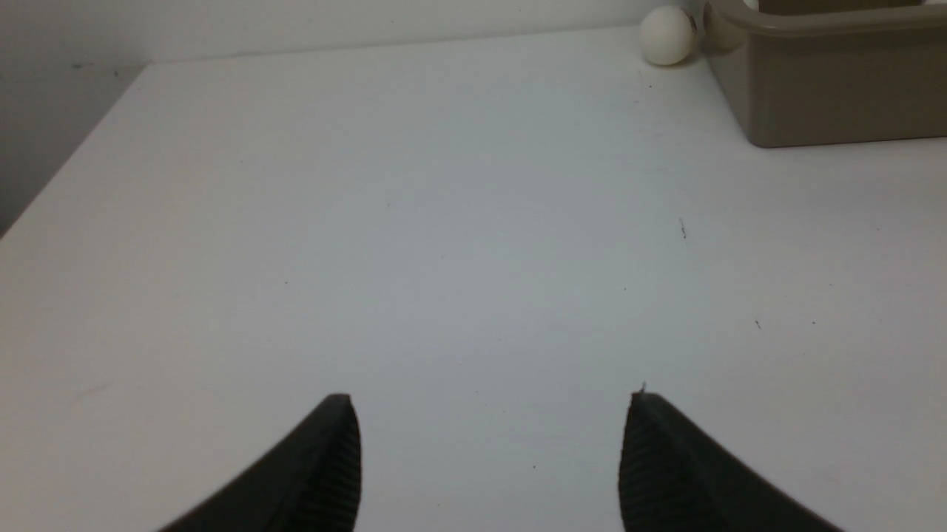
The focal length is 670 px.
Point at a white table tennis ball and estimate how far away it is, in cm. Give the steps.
Location: (669, 26)
Edges: (639, 35), (696, 35)
Size in the image = 696 − 639 = 57 px
Physical size ≈ 3.8 cm
Distance from the camera = focal length × physical size ÷ size in the image = 670 × 3.8 ÷ 57 = 44.7 cm
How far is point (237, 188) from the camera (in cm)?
40.2
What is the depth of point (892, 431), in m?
0.253
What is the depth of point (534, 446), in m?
0.259
